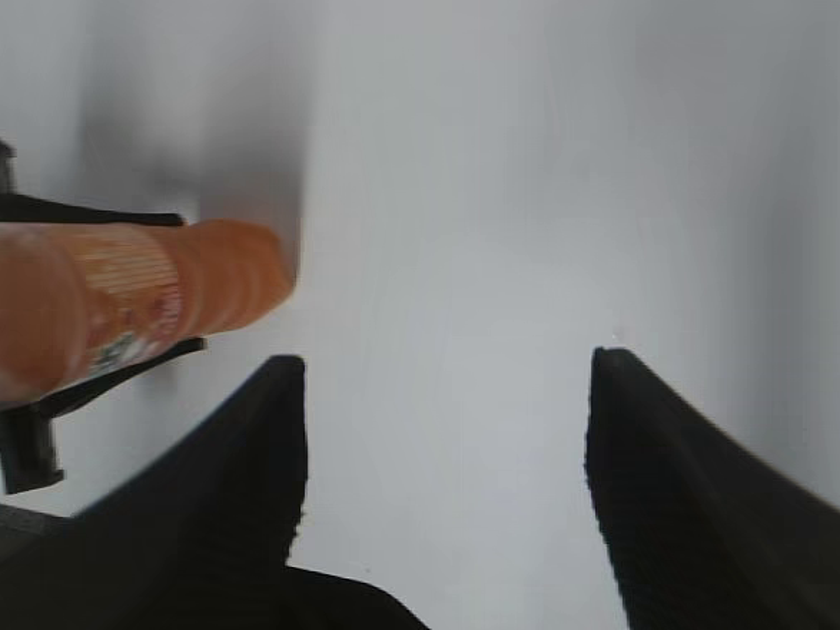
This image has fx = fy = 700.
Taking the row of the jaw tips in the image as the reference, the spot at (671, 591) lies below it.
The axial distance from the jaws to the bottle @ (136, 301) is 137 millimeters.
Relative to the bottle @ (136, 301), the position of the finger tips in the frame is lower.
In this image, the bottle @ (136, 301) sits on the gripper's left.
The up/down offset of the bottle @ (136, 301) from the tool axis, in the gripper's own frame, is 50 millimeters down.
